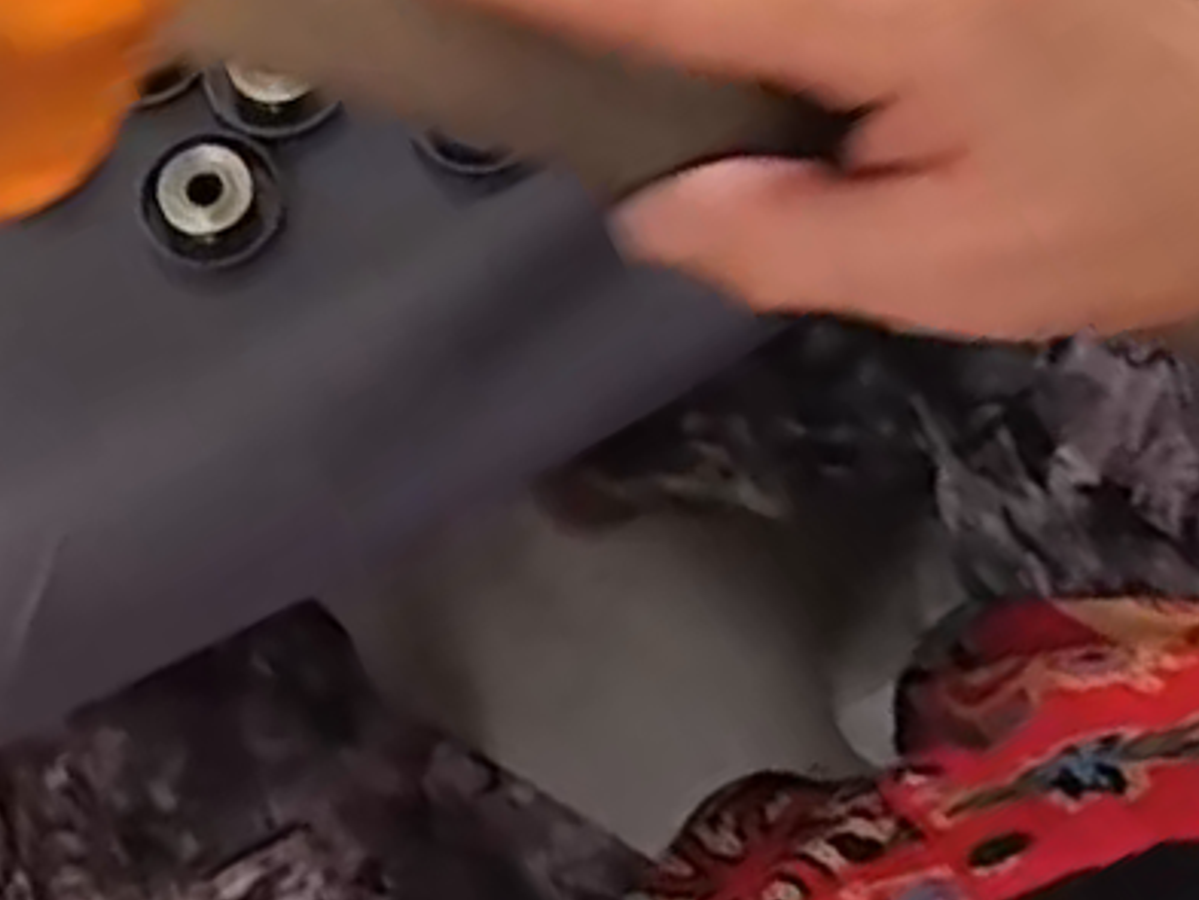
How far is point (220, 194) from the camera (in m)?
0.390
